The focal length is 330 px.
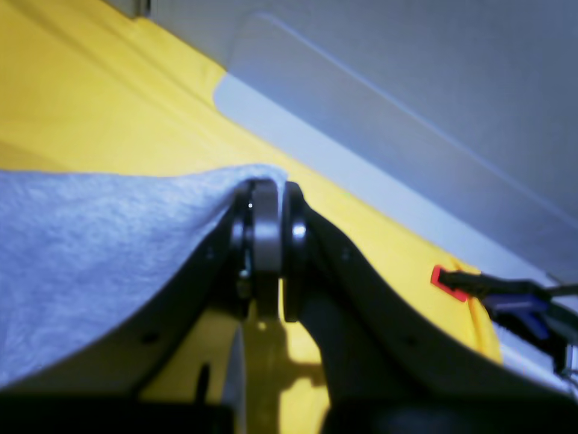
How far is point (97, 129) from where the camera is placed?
13.30 inches

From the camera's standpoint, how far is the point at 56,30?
360 mm

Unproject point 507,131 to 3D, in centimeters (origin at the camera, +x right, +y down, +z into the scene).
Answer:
(23.2, -9.1, 36.0)

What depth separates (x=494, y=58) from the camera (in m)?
0.31

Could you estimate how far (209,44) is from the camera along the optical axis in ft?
1.33

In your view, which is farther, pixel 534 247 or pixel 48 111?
pixel 534 247

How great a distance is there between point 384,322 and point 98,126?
37.3 cm

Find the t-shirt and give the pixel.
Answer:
(37, 252)

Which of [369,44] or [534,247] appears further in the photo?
[534,247]

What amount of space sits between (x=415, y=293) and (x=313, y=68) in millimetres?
296

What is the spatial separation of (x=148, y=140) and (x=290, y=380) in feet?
0.96

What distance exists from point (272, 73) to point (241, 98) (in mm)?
50

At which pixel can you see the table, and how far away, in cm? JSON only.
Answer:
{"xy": [37, 78], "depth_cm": 33.3}

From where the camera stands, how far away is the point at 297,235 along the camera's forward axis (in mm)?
93

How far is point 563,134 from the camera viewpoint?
343 millimetres

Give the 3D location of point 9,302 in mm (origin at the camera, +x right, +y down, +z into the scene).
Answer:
(-214, 65, 242)

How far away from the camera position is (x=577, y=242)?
44.8cm

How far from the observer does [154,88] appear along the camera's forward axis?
379 millimetres
